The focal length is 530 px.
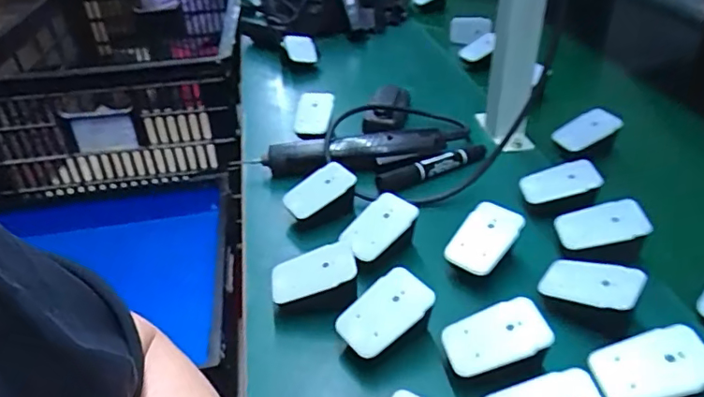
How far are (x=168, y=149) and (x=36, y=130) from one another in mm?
208

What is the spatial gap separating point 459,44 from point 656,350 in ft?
2.252

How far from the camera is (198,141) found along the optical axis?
939mm

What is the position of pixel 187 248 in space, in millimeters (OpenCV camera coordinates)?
(-315, 96, 1011)

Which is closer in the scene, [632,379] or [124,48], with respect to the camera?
[632,379]

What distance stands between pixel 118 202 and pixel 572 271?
83.5 centimetres

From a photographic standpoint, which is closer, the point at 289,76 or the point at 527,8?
the point at 527,8

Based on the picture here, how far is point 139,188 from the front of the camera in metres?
0.977

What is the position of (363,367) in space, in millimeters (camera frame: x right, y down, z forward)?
(8, 122, 381)

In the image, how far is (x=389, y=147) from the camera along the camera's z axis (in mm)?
578

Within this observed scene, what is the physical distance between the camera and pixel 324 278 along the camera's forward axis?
40.9cm

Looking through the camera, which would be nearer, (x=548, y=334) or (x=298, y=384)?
(x=548, y=334)

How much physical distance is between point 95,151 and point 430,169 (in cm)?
64.3

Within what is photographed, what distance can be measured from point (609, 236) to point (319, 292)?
0.800 feet

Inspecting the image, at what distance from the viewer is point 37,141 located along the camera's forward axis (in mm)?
892

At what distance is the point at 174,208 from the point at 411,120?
54.1 cm

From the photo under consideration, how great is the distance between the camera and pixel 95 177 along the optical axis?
95.4 cm

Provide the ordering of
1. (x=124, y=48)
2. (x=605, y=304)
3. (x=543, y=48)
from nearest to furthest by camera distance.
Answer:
(x=605, y=304) → (x=543, y=48) → (x=124, y=48)

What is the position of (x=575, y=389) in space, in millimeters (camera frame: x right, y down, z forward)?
(133, 113, 314)

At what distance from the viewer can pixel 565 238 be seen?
1.498 feet

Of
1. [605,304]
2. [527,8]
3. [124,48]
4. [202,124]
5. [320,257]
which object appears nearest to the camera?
[605,304]

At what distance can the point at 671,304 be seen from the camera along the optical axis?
402 mm

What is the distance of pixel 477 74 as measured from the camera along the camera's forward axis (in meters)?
0.806
